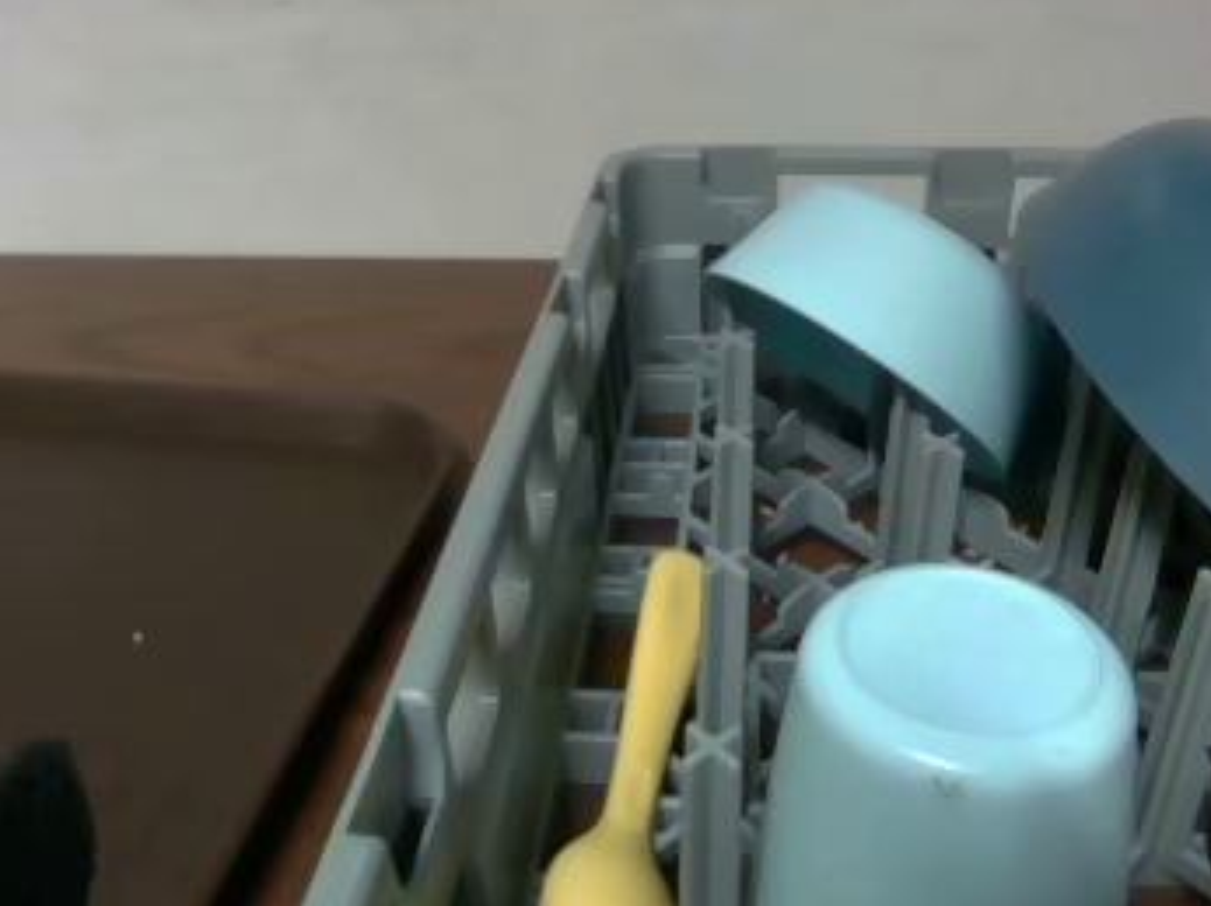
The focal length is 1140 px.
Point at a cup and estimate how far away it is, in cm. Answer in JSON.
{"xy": [953, 771], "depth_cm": 17.6}
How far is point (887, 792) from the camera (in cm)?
18.1
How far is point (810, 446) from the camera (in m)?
0.434
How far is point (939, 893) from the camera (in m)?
0.184
